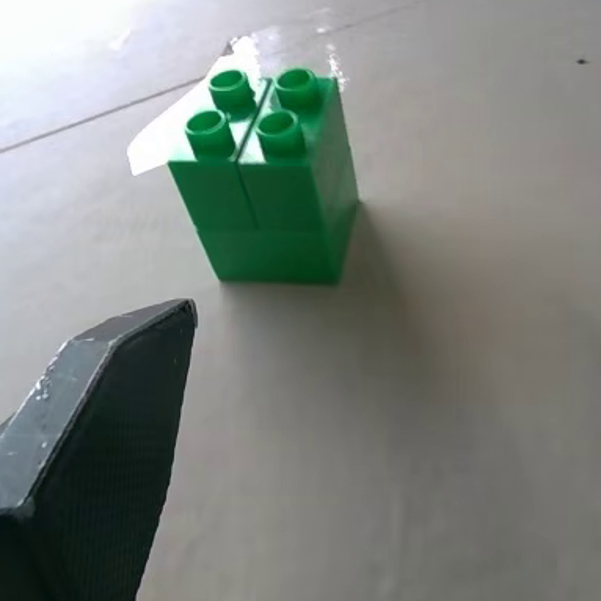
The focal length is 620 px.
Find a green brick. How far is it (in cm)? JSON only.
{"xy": [291, 168], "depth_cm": 12.7}
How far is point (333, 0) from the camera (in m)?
0.25
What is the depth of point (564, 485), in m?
0.11
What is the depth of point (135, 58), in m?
0.24
